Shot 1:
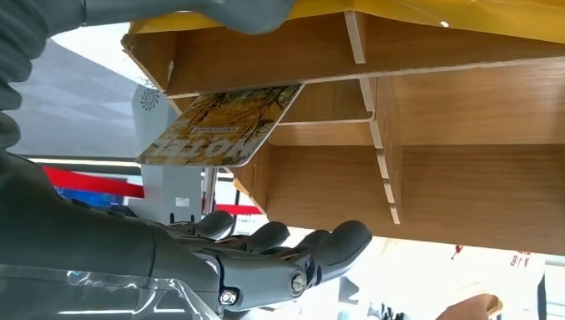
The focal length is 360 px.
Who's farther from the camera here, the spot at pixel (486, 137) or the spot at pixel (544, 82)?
spot at pixel (486, 137)
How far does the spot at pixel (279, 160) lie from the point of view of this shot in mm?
291
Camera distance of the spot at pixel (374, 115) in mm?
161
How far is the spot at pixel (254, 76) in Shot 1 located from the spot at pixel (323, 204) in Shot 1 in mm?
134
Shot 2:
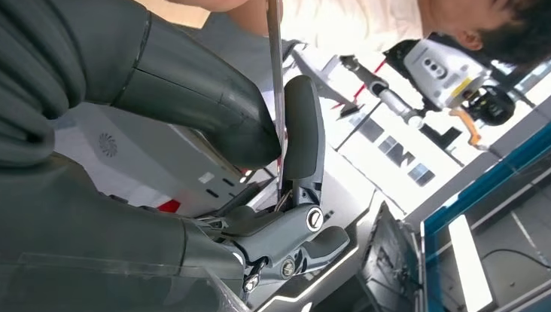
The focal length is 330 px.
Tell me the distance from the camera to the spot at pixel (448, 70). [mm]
1699
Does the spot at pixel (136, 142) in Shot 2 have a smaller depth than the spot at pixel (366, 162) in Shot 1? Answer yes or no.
no
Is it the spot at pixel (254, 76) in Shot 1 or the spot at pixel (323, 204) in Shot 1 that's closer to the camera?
spot at pixel (254, 76) in Shot 1
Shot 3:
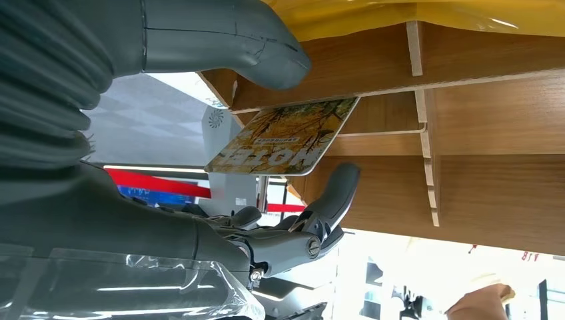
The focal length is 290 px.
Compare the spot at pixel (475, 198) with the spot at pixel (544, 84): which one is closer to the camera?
spot at pixel (544, 84)
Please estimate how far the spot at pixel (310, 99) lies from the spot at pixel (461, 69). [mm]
63
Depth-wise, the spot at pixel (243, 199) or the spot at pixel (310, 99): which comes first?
spot at pixel (310, 99)
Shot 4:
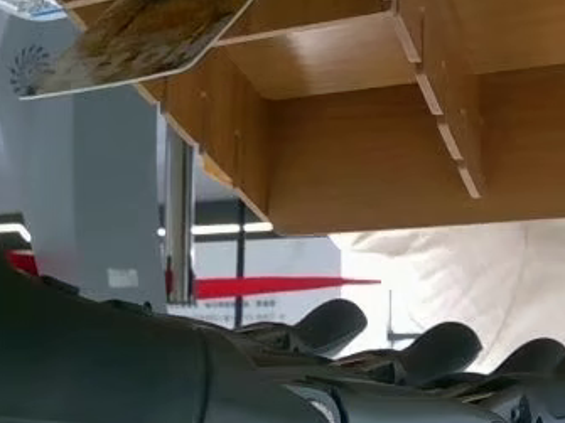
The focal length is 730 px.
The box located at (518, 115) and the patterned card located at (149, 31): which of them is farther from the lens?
box
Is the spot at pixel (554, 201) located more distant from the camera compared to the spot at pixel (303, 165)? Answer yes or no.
no
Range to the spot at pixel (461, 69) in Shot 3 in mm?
107
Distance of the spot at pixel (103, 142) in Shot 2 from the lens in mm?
1169
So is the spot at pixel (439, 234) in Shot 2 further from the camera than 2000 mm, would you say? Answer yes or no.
yes
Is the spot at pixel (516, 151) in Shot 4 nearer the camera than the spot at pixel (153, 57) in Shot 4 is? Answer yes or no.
no
